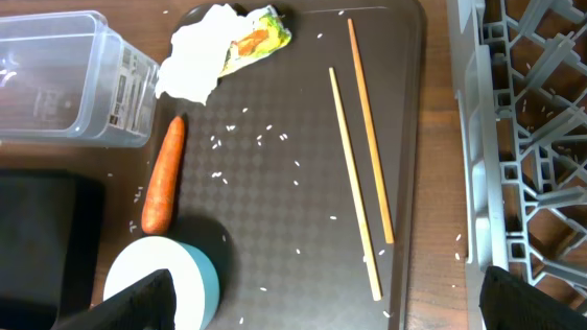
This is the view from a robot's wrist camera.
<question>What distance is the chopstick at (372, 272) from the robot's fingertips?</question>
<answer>The fingertips are 9.4 inches from the chopstick at (372, 272).</answer>
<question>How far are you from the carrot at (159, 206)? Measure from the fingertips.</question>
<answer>Distance is 13.1 inches.</answer>
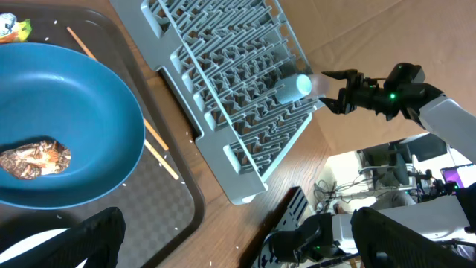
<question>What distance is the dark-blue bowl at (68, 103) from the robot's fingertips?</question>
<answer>The fingertips are 13.6 inches from the dark-blue bowl at (68, 103).</answer>
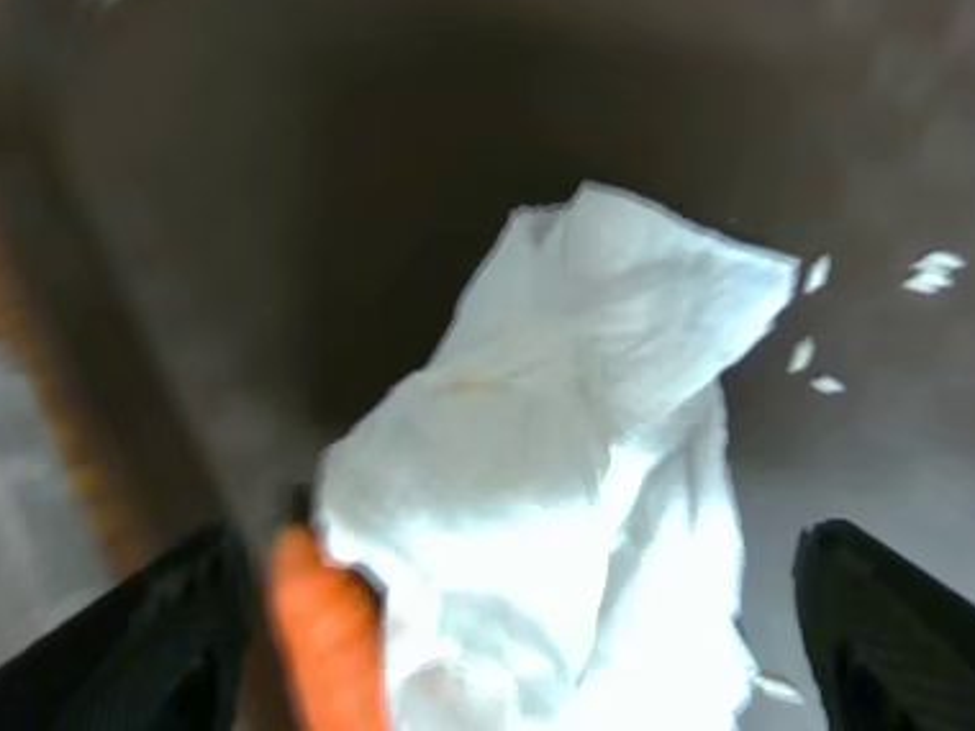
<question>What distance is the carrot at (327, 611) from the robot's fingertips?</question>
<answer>The fingertips are 3.0 inches from the carrot at (327, 611).</answer>
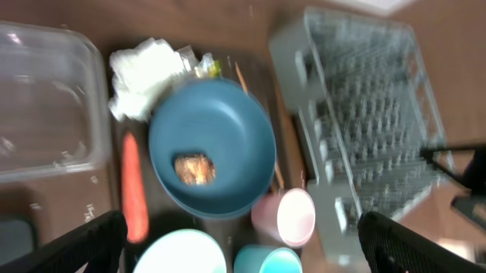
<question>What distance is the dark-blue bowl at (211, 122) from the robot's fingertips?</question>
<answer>The fingertips are 12.6 inches from the dark-blue bowl at (211, 122).</answer>
